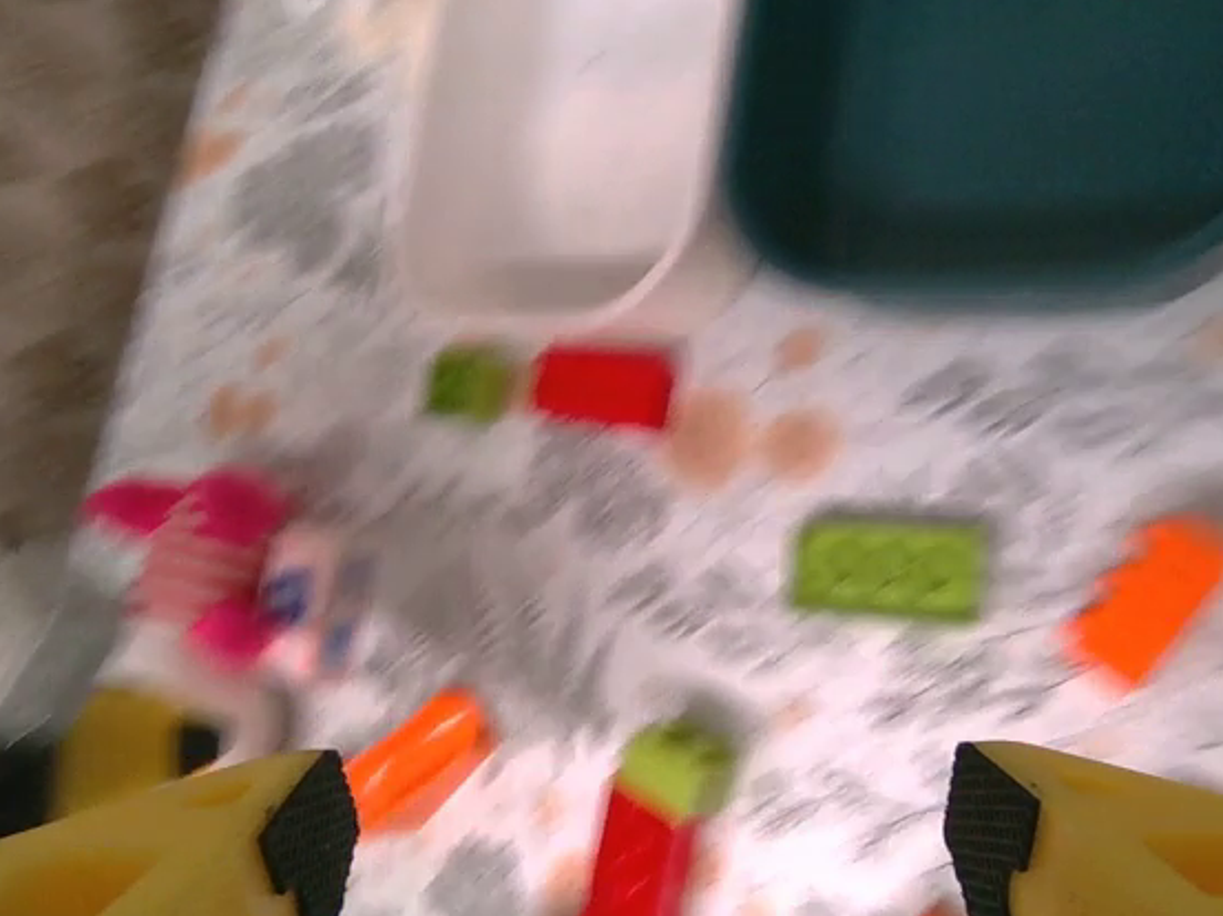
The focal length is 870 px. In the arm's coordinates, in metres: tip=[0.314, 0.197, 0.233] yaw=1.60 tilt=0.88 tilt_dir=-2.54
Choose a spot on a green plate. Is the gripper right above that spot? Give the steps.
Green plate: at (890, 565)
Spot straight below the gripper: (1030, 717)
Gap right in the image ≈ -0.037 m
Gap up in the image ≈ 0.050 m
Image right, in the arm's axes = (cos(yaw), sin(yaw)) = (cos(1.60), sin(1.60)) = (-0.029, 1.000)
Image up, in the arm's axes = (-sin(yaw), cos(yaw)) = (-1.000, -0.029)
Move = gap right × image right + gap up × image up = -0.037 × (-0.029, 1.000) + 0.050 × (-1.000, -0.029) = (-0.049, -0.038) m
New position = tip + move = (0.314, 0.197) + (-0.049, -0.038) = (0.265, 0.159) m
Length of the move = √((-0.049)² + (-0.038)²) = 0.062 m
Lined up (within 0.02 m)? 0.062 ≥ 0.02, so no
